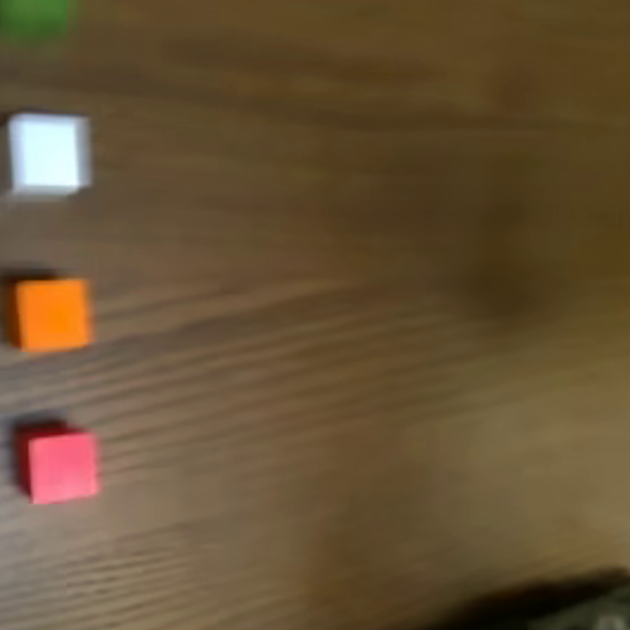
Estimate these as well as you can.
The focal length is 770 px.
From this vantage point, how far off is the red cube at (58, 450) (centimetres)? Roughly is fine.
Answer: That's 32 centimetres.
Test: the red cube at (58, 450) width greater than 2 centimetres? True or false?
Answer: true
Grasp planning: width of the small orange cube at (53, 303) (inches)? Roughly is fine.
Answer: Somewhere near 1 inch.
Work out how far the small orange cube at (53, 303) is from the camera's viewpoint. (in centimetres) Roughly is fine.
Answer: It's about 31 centimetres away.
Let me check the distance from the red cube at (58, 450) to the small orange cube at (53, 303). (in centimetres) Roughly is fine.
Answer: It comes to 6 centimetres.
